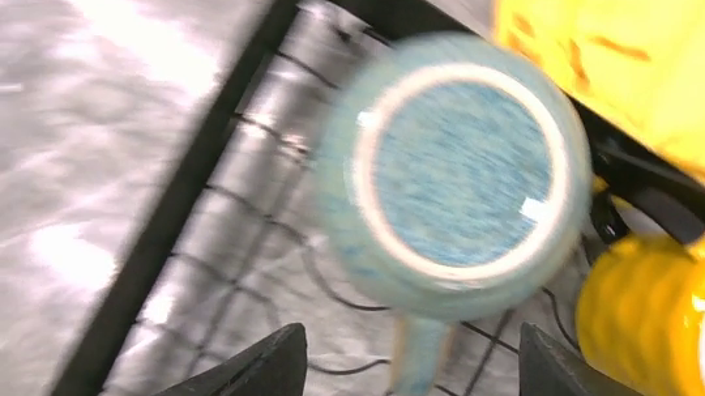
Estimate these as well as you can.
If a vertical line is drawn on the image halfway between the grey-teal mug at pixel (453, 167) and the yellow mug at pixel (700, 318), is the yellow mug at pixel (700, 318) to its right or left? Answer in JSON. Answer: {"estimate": "right"}
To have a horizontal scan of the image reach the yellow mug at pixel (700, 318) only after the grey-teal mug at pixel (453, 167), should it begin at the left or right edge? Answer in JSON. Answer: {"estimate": "left"}
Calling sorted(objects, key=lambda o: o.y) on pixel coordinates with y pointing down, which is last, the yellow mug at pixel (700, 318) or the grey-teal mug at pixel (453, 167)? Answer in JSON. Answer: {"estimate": "the yellow mug"}
